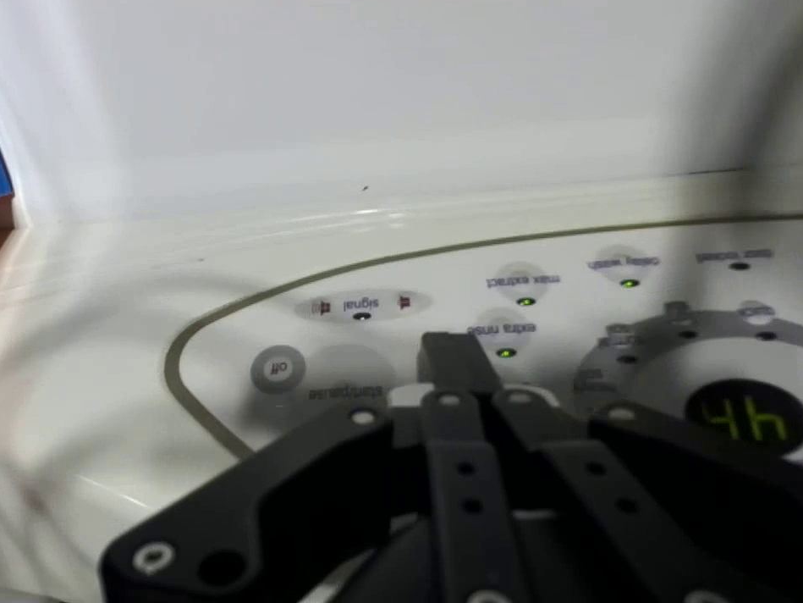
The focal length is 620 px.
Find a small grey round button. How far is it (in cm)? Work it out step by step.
Position in the image: (278, 368)
Edges: (250, 369), (305, 369)
Size in the image = 305 - 250 = 55 px
Actual size ≈ 1.9 cm
Depth = focal length × actual size / size in the image = 620 × 1.9 / 55 = 21.4 cm
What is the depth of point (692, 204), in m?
0.234
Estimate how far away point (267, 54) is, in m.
0.230
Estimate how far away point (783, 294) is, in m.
0.204
